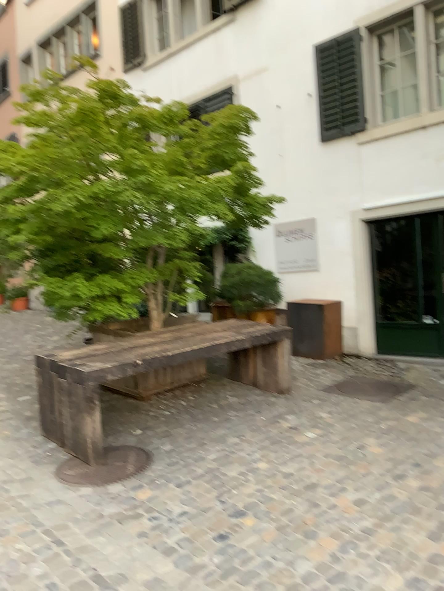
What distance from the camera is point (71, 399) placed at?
3.93 m

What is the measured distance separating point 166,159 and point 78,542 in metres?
3.21

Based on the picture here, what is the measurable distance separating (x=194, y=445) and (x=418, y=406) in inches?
89.4

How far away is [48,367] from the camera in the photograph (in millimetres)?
4188

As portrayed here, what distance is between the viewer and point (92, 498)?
127 inches

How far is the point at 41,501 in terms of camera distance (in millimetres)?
3217

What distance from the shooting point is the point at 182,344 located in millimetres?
4625

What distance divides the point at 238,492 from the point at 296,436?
3.43 ft

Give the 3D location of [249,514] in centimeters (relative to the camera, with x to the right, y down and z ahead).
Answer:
(16, 132, 295)

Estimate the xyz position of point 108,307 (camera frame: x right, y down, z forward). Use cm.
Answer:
(-111, 13, 478)

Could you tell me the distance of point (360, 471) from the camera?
3.46 meters

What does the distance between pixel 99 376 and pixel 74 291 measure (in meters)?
1.02

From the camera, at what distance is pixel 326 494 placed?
3.15 m

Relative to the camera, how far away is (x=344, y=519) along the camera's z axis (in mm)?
2852

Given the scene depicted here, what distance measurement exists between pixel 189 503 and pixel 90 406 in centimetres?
116

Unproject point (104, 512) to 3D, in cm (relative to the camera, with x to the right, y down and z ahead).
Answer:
(-73, 135, 305)

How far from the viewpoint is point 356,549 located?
256 centimetres
